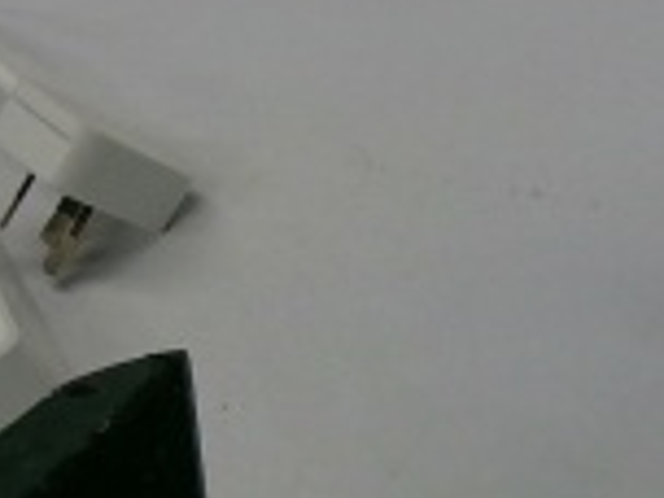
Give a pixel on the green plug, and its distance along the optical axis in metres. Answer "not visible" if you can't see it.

not visible

